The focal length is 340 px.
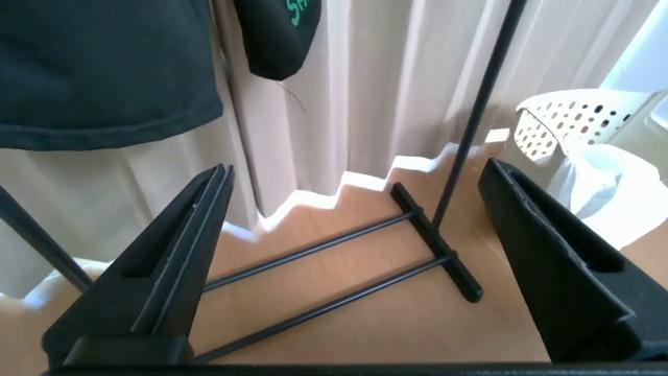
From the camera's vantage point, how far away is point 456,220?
101.1 cm

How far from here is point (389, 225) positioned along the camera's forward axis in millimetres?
996

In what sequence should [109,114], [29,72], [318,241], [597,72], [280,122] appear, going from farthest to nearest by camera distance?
[597,72], [318,241], [280,122], [109,114], [29,72]

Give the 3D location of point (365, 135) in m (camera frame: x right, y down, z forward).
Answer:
(0.105, -0.147, 0.983)

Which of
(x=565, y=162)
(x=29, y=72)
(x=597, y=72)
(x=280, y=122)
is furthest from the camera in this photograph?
(x=597, y=72)

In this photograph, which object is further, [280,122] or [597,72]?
[597,72]

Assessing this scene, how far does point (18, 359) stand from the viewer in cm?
75.0

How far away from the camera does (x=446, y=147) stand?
1.200 m

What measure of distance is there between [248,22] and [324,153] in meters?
0.533

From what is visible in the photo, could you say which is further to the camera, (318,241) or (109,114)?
(318,241)

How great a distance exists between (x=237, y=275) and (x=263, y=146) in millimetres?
338

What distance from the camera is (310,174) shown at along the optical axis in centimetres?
97.9

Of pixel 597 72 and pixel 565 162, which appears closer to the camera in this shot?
pixel 565 162

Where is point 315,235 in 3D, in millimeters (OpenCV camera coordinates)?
(-38, 138, 977)

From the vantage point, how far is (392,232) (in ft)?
3.222

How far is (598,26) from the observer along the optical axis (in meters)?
1.077

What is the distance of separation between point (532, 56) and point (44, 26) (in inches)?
46.98

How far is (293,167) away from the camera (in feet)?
3.178

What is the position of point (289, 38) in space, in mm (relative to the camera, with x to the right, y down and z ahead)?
(-52, -198, 458)

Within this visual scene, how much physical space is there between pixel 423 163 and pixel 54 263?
100.3cm

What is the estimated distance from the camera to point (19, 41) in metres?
0.236

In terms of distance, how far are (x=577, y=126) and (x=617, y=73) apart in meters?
0.546

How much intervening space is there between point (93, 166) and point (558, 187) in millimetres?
942
